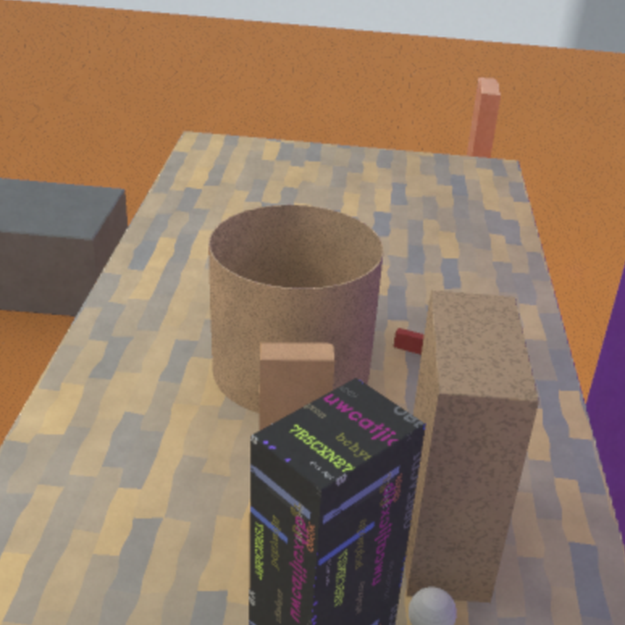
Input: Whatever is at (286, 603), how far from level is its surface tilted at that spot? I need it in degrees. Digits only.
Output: 90
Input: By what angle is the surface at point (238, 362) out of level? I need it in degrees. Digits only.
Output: 89
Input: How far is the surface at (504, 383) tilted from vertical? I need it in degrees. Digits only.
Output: 90
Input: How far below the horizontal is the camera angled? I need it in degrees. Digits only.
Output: 33
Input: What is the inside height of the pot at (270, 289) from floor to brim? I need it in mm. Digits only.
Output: 163
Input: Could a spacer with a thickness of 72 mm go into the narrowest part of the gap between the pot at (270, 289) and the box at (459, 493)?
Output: Yes.
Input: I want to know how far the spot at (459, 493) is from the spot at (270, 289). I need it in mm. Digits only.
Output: 290
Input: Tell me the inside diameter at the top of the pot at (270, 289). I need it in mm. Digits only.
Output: 184
